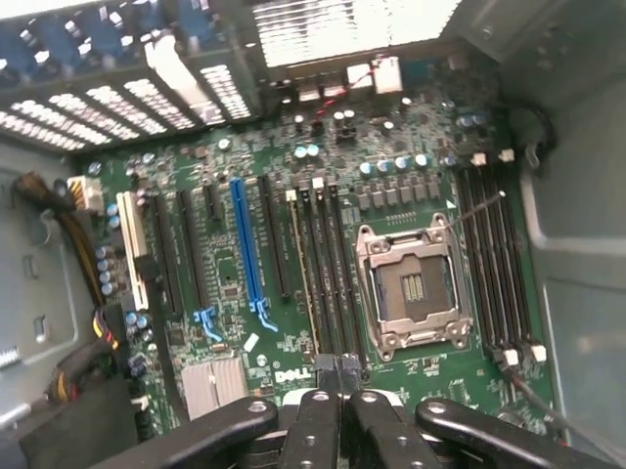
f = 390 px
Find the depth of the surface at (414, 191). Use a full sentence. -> The camera is separated from the surface at (414, 191) by 0.283 m.
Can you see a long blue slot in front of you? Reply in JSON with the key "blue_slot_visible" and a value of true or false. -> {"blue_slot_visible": true}
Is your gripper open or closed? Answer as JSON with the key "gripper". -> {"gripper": "closed"}
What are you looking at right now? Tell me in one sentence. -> I'm looking down into an open computer case at a green Dell motherboard with expansion slots, memory slots and a metal-framed processor socket, with my black gripper at the bottom of the view.
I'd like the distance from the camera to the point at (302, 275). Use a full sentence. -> The distance between the camera and the point at (302, 275) comes out to 0.288 m.
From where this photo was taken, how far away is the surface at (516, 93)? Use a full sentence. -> The range from the camera to the surface at (516, 93) is 0.272 m.
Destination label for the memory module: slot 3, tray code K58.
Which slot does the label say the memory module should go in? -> The label says it should go in slot 3.
